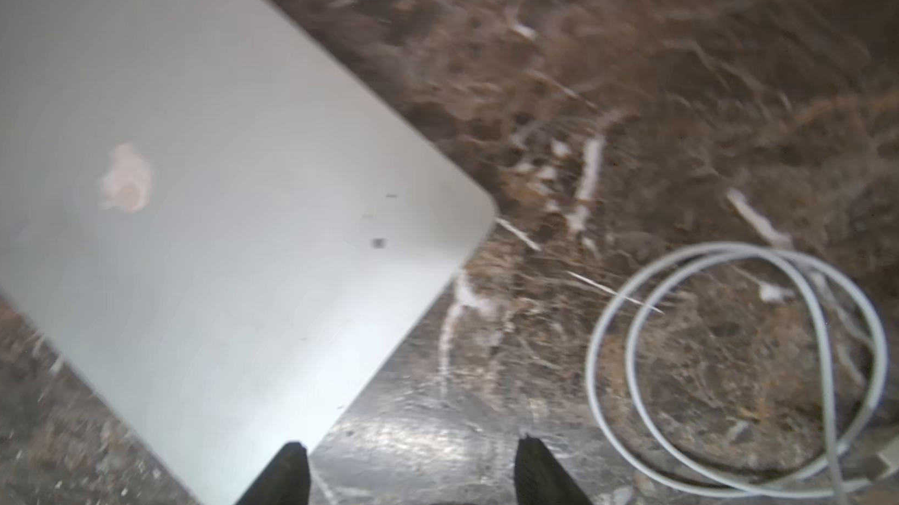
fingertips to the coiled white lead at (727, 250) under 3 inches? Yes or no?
No
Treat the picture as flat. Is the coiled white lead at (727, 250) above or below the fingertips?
Above
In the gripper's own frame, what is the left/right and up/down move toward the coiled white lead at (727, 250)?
5.0 inches right; 0.9 inches up
